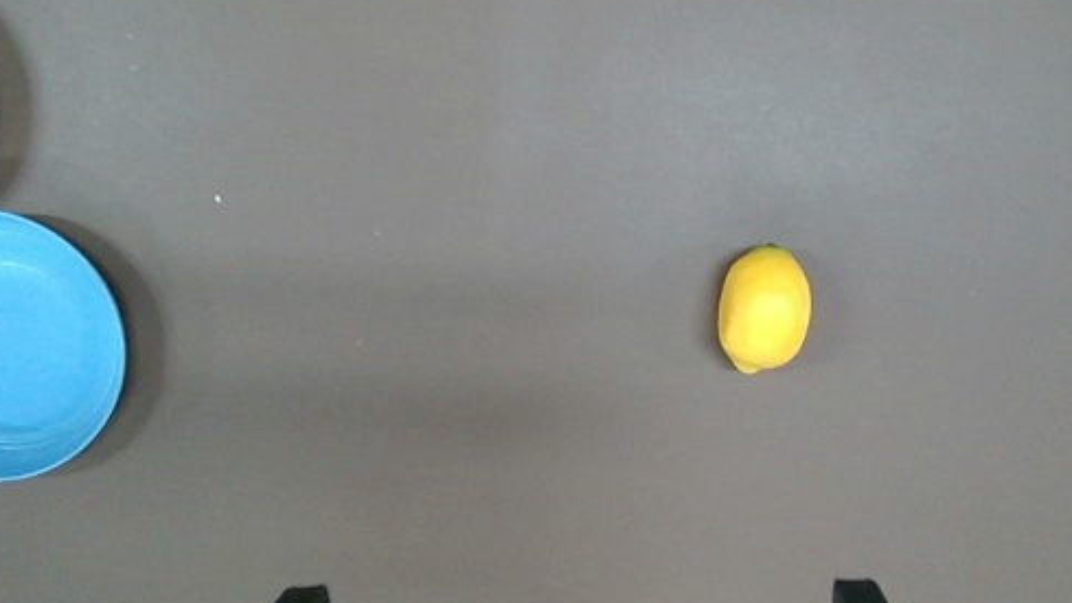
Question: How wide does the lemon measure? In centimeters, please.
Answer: About 6.5 centimetres across.

